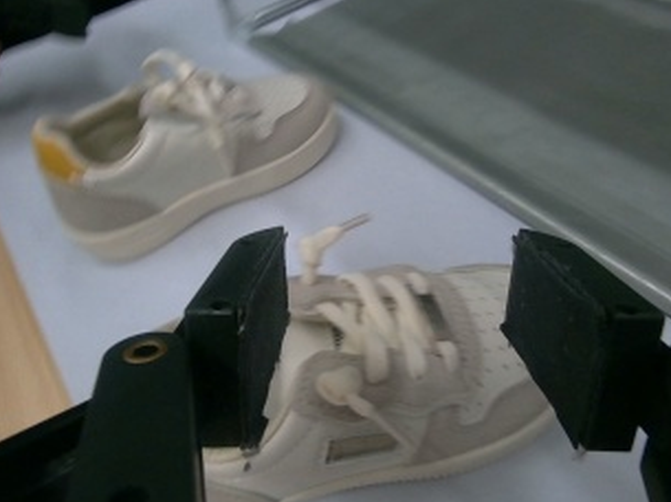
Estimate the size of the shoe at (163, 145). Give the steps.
Actual size ~ 14.5 cm
Edges: (54, 199), (303, 77)
Apparent size = sqrt((303 - 54)**2 + (199 - 77)**2) = 277 px
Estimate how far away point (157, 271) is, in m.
0.245
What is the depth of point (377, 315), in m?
0.148
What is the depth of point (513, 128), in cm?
28.4
